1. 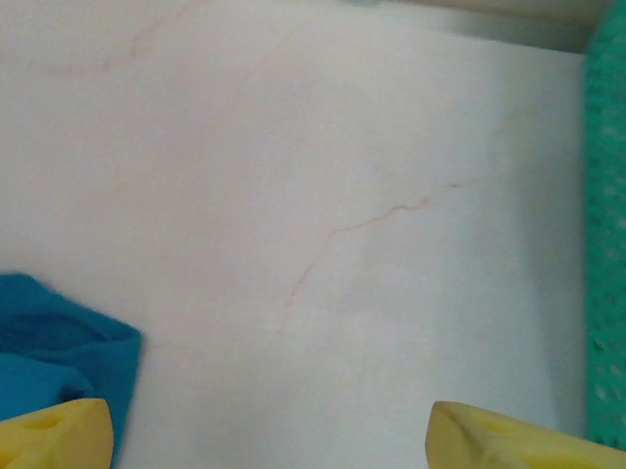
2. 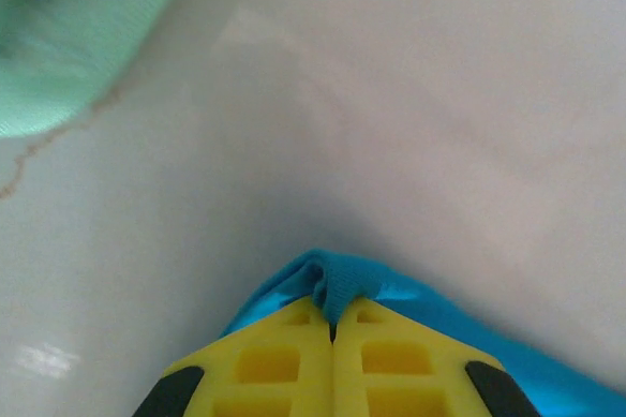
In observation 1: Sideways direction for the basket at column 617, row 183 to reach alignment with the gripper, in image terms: left.
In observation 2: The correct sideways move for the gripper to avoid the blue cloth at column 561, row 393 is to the left.
